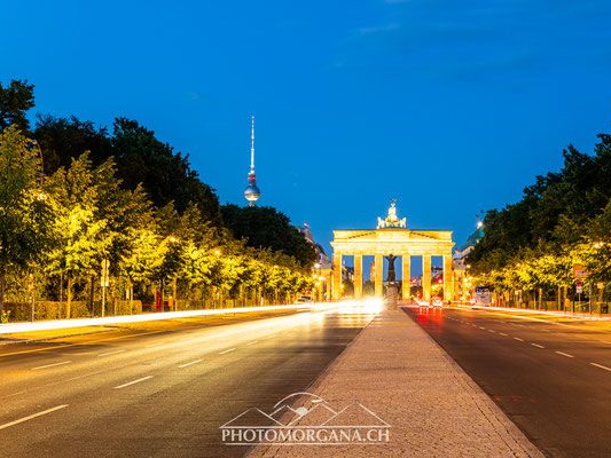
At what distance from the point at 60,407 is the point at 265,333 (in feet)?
86.3

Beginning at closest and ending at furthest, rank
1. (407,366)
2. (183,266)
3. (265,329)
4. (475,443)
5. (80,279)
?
1. (475,443)
2. (407,366)
3. (265,329)
4. (80,279)
5. (183,266)

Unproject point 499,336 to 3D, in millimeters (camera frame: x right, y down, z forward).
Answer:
(9036, 5000, 37962)

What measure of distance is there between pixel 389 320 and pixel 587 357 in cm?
3471

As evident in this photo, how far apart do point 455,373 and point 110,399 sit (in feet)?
24.4

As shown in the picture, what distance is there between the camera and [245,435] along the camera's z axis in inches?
420

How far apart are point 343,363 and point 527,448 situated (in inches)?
450

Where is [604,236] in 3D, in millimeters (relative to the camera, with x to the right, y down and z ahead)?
(25016, 624, 68045)

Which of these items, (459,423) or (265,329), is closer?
(459,423)

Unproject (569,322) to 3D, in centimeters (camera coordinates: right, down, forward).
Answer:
(1915, 679, 5911)

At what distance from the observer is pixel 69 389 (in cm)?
1592

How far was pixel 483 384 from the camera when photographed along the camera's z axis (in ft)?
55.5

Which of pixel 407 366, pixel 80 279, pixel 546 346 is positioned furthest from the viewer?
pixel 80 279

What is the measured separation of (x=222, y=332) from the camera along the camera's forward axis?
41.0 metres

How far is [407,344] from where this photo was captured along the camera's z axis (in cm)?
2870

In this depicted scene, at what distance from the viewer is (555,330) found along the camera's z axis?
4527 centimetres

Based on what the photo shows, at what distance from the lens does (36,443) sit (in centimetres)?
1001

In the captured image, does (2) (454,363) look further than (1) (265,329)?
No

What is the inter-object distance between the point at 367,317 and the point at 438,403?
54956 mm

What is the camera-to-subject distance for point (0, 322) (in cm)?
4104

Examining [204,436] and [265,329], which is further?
[265,329]

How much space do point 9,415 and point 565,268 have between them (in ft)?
239

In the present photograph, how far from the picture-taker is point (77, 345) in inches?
1223
